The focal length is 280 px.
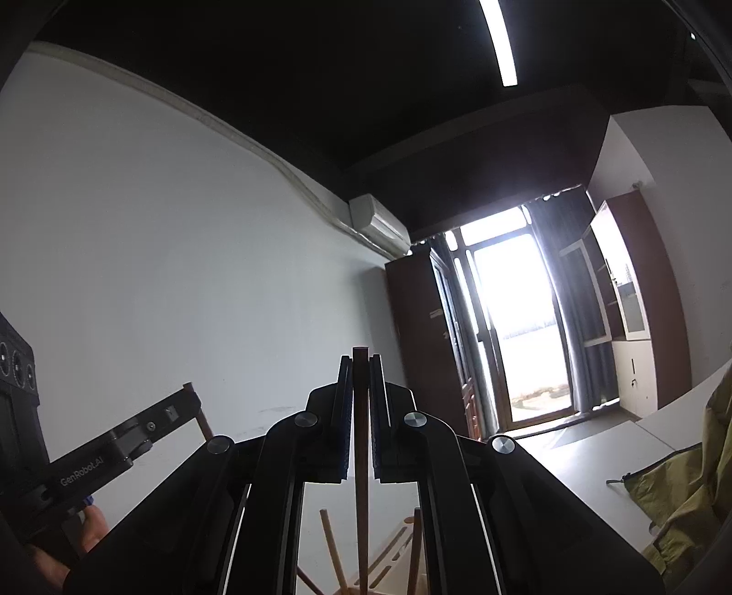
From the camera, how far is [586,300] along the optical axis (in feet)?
7.491

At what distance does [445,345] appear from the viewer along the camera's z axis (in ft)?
6.962

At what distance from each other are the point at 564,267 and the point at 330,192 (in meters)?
2.480

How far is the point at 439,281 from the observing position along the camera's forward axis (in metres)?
2.323

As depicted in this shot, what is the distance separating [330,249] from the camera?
1.791m

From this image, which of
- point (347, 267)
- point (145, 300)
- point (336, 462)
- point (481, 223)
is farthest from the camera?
point (481, 223)

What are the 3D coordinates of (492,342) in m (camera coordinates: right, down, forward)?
(1.446, 0.485, 2.948)

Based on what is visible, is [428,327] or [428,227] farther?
[428,227]

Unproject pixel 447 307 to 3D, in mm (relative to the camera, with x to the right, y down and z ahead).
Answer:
(716, 69, 2394)

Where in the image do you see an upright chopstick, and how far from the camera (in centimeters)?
(362,458), 10.6 centimeters

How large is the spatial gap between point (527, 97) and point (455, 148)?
35.68 inches

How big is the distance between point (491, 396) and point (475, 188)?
90.00 inches

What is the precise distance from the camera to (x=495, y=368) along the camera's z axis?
9.443 ft

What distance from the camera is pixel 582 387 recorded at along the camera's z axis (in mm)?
2195

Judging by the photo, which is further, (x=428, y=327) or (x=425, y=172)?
(x=425, y=172)

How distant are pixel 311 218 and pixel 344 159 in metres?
0.972

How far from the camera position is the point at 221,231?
1.042m

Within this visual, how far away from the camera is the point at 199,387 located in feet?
2.538
